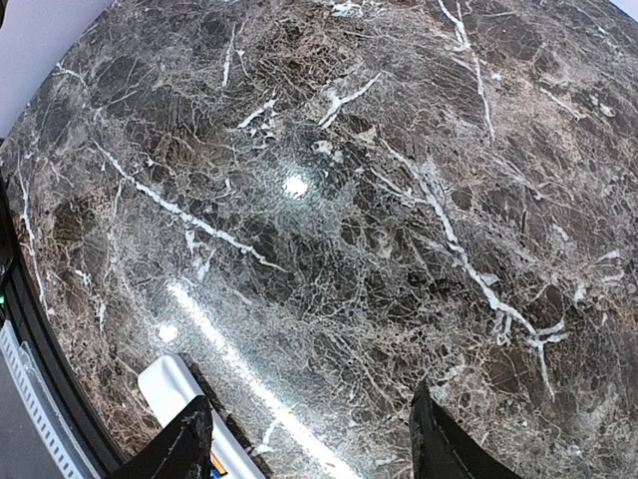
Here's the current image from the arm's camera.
So how far away from us is the surface at [423, 324] in this picture in centimeters?
Roughly 21.6 cm.
So how far away from us is the surface at [139, 238] in this picture in centimeters?
Roughly 28.5 cm.
So how far away from us is the surface at [238, 414] in this picture in centimeters?
Roughly 23.3 cm.
So how far away from us is the surface at [315, 305] in this picture in centimeters?
Roughly 23.6 cm.
So how far away from us is the surface at [282, 178] in this picture in centimeters?
Roughly 26.0 cm.
So how far away from us is the surface at [151, 182] in this picture in centimeters?
Roughly 29.3 cm.
is the surface at [95, 129] closer than 10 cm to the camera
(yes/no)
No
